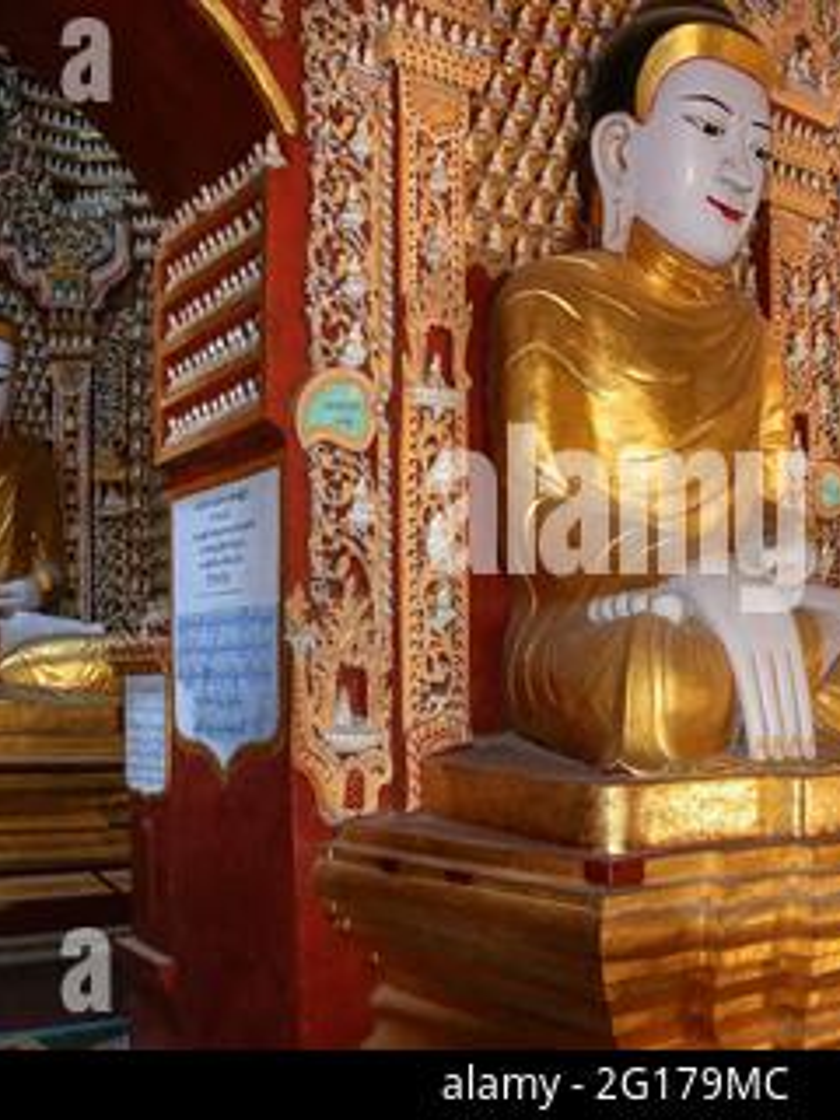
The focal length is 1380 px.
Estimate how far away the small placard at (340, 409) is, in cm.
340.2
